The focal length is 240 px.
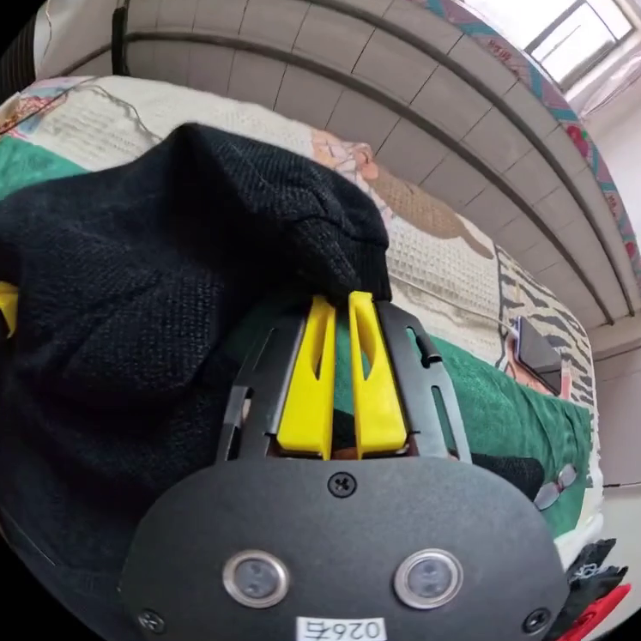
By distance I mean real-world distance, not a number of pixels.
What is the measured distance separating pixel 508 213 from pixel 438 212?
78.6 cm

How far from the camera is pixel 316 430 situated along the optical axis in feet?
0.217

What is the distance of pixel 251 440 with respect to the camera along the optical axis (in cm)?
6.4

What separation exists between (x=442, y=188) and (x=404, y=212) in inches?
28.69

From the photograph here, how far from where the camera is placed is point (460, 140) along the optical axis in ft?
1.892

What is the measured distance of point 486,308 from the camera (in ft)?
0.882

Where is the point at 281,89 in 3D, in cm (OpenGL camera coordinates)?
(-17.1, 81.3, -61.7)

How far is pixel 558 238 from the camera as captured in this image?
2.285 feet

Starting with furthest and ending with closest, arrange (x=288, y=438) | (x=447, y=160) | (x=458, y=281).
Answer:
(x=447, y=160) → (x=458, y=281) → (x=288, y=438)

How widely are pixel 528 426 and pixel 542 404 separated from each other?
0.054 m

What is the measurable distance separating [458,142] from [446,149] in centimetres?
5.1

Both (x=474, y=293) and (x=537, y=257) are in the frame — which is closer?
(x=474, y=293)

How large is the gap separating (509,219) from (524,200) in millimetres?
115

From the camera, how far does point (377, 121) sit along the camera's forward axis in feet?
2.093

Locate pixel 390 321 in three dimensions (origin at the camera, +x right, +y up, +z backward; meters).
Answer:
(0.028, -0.001, -0.095)

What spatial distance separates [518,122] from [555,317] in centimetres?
64.2

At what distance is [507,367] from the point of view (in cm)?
24.2

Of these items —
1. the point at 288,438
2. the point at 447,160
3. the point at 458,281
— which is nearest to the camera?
the point at 288,438

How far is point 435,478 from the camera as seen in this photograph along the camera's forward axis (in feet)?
0.147

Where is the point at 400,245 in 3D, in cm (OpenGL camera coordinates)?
(8.9, 8.4, -25.3)

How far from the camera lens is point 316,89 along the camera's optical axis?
591 millimetres

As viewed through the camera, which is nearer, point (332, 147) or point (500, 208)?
point (332, 147)

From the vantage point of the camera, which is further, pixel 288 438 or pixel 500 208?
pixel 500 208
